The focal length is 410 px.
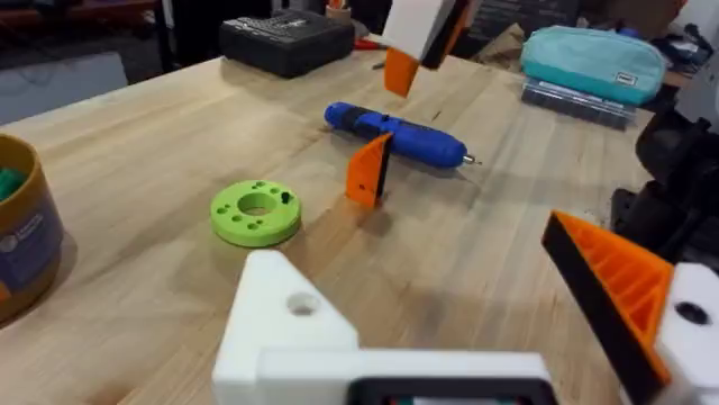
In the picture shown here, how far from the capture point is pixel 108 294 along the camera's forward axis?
0.330 metres

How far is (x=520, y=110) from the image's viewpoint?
2.410 ft

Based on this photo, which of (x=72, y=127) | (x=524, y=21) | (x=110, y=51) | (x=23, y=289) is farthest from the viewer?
(x=524, y=21)

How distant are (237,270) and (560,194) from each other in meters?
0.412

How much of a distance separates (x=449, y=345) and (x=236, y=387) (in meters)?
0.254

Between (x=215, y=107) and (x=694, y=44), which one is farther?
(x=694, y=44)

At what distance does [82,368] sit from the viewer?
0.922 feet

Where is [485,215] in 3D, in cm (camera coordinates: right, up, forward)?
(15.1, -1.0, 47.6)

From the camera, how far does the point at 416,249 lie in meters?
0.417

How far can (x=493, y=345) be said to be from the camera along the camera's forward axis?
1.098ft

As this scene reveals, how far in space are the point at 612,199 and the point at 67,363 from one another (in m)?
0.573

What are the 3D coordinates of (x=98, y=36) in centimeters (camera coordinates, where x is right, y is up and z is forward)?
(-87.5, 57.6, 138.7)

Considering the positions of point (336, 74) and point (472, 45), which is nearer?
point (336, 74)

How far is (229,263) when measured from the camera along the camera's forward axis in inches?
14.59

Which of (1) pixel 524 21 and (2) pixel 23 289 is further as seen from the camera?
(1) pixel 524 21

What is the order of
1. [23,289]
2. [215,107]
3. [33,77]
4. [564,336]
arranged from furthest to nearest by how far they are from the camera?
[33,77]
[215,107]
[564,336]
[23,289]

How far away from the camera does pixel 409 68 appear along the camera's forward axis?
350 mm

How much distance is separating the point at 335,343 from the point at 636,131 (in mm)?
808

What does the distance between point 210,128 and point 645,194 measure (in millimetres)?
518

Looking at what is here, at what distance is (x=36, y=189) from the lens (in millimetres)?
285

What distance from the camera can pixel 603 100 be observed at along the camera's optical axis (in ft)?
2.410

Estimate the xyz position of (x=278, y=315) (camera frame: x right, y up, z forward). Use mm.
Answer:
(-24, -34, 127)

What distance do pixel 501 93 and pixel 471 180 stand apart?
343mm
